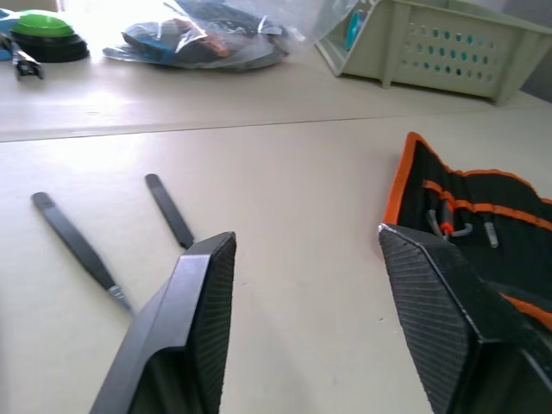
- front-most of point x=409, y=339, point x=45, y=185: point x=409, y=339
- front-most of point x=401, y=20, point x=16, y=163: point x=16, y=163
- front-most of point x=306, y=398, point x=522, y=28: point x=306, y=398
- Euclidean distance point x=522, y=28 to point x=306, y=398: 54.9 cm
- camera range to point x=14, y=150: 21.1 cm
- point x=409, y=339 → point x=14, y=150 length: 24.5 cm
